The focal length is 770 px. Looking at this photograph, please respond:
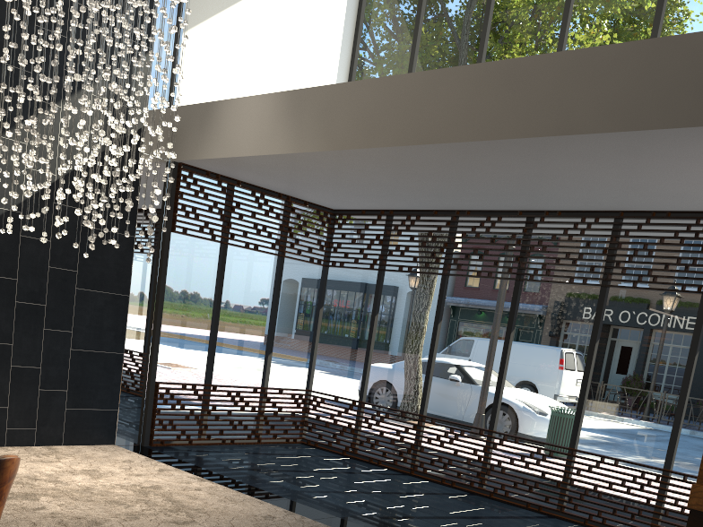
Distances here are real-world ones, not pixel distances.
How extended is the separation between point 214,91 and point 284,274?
2.04 m

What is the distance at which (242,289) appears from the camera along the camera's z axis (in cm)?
859

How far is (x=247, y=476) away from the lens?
6.86 meters

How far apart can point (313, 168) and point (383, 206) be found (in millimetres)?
1665

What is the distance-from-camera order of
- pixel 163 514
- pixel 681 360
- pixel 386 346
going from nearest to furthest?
pixel 163 514 → pixel 681 360 → pixel 386 346

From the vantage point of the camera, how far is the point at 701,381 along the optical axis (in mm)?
6499

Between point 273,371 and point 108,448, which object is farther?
point 273,371

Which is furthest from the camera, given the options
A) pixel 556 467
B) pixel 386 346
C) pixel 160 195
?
pixel 386 346

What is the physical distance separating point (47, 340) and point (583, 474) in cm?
502

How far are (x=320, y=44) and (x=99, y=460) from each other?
17.1 ft

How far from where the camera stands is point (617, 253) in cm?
720

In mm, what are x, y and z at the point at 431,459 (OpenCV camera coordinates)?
(857, 2023, 7969)

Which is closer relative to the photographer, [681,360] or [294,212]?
[681,360]

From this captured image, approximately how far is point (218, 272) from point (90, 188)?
9.09 feet

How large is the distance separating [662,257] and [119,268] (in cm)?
485

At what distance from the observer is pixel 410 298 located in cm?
862

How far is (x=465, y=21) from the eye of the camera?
28.7ft

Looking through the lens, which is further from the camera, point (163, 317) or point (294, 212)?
point (294, 212)

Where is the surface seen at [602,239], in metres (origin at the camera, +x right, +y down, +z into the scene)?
(2.25, -0.19, 7.32)

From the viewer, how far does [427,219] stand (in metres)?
8.65

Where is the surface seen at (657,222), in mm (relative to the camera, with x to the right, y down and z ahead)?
(2613, -315, 7023)

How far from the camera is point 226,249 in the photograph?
8.34 m

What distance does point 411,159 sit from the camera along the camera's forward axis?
6.34 meters
